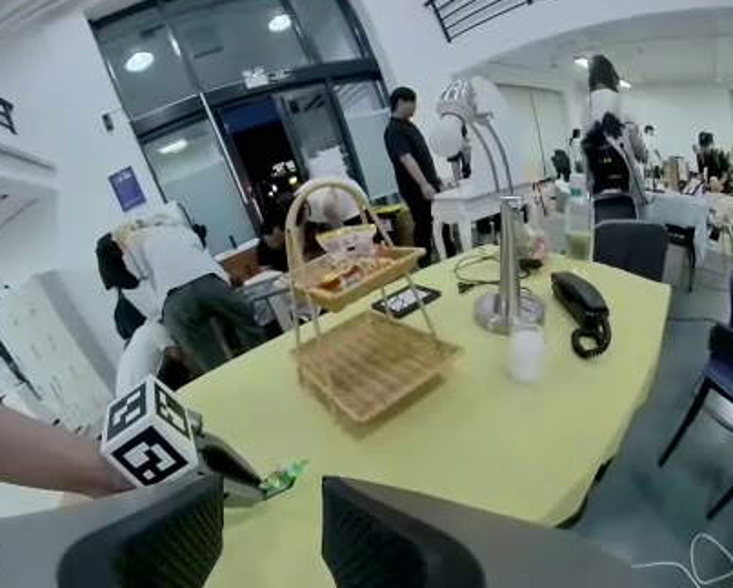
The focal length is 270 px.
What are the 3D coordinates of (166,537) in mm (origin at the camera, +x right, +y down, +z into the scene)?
(-53, 70, 45)

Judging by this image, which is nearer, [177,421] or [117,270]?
[177,421]

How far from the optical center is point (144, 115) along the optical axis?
2254mm

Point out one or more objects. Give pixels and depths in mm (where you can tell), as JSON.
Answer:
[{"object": "packet", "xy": [282, 477]}, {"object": "basket", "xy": [379, 364], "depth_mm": 514}, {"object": "black phone", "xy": [584, 312]}, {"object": "white cup", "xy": [528, 355], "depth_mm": 420}]

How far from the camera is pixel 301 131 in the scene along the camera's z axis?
135.71 inches

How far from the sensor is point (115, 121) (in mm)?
1969

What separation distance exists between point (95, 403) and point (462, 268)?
12.048 feet

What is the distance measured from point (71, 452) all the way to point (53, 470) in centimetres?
2.6

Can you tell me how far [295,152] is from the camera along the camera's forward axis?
3.42 m

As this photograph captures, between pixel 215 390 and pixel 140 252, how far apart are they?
40.03 inches

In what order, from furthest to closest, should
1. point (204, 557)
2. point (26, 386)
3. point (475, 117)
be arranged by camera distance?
point (26, 386) > point (475, 117) > point (204, 557)

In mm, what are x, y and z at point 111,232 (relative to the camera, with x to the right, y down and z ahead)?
(-2415, -742, 1963)

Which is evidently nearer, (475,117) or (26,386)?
(475,117)

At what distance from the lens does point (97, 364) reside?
79.13 inches

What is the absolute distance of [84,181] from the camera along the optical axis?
74.18 inches

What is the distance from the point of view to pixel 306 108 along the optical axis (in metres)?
3.43

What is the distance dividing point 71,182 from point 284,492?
3626 millimetres

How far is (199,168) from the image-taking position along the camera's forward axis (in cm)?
279.1
